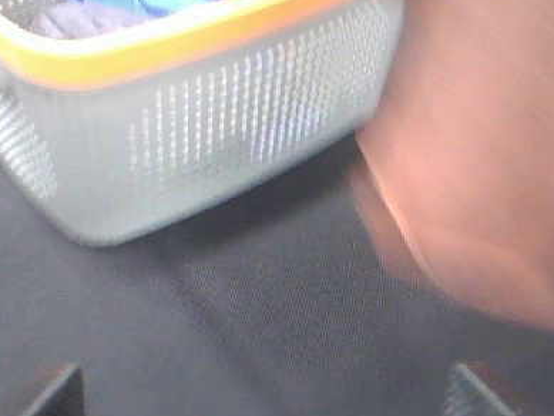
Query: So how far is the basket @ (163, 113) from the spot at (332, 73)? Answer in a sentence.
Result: The distance of the basket @ (163, 113) from the spot at (332, 73) is about 171 mm.
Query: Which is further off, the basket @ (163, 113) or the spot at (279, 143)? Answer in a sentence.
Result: Comparing how far the basket @ (163, 113) and the spot at (279, 143) are from the camera, the farther is the spot at (279, 143).
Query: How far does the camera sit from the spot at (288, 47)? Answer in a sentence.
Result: Along the camera's viewing axis, the spot at (288, 47) is 520 mm out.
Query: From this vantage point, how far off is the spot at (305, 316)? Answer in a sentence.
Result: In camera coordinates, the spot at (305, 316) has a depth of 513 mm.
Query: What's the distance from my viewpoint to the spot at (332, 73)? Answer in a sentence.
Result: The spot at (332, 73) appears at a camera distance of 585 mm.
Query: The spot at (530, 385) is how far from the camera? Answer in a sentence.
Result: Along the camera's viewing axis, the spot at (530, 385) is 498 mm out.
